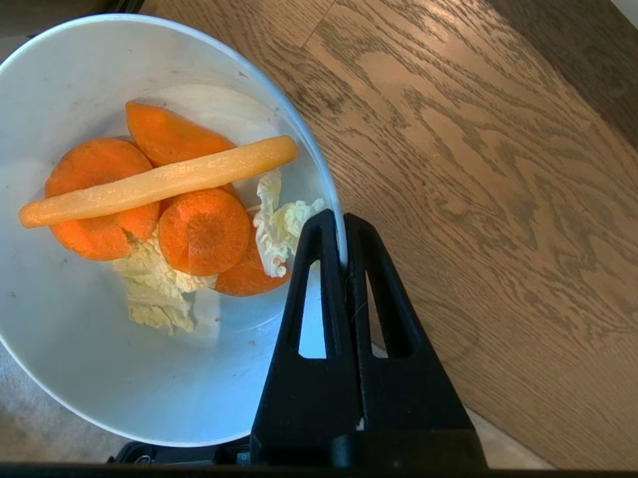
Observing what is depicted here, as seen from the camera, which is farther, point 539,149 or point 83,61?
point 539,149

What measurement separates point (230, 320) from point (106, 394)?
1.92 inches

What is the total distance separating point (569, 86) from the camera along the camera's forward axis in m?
0.481

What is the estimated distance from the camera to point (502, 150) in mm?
521

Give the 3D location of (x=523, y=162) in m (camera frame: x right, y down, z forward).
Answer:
(0.249, -0.093, 0.527)

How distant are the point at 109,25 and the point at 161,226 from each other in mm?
61

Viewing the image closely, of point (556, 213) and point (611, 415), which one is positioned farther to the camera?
point (611, 415)

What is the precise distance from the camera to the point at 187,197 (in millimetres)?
137

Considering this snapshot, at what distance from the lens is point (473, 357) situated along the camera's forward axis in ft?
2.241

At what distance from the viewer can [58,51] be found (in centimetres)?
11.2

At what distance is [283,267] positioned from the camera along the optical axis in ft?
0.456

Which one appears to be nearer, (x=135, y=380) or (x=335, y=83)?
(x=135, y=380)

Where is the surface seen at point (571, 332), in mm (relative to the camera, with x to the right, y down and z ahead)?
(378, 141, 645)

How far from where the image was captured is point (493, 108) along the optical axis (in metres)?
0.499

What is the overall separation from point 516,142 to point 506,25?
131 millimetres

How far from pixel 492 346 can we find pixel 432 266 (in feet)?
0.590

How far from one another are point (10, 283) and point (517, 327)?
661 millimetres

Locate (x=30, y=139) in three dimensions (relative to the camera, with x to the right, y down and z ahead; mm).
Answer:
(-92, -32, 131)

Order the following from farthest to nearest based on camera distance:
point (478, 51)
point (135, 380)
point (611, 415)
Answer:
point (611, 415) > point (478, 51) > point (135, 380)

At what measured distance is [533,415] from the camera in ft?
2.420

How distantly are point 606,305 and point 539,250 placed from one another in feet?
0.464

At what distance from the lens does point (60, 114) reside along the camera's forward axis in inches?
5.21

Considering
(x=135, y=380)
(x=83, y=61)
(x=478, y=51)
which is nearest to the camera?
(x=83, y=61)
